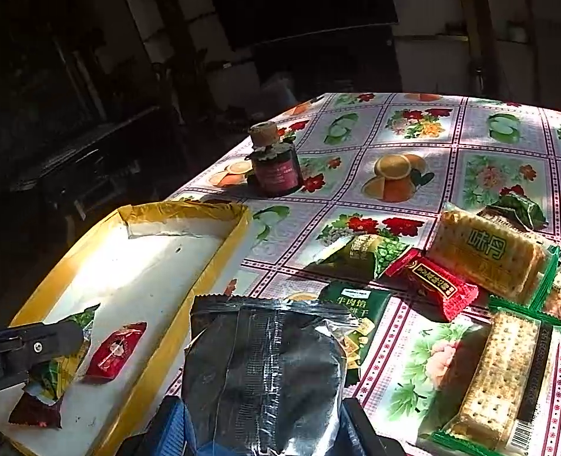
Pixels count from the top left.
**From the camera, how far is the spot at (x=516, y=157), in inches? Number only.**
13.7

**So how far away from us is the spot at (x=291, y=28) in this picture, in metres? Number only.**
2.305

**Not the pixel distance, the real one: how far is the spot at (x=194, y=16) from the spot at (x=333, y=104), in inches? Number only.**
99.9

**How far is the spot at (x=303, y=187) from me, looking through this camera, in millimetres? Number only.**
462

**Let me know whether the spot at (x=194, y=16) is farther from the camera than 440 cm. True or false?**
False

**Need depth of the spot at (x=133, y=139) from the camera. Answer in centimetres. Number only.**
183.1

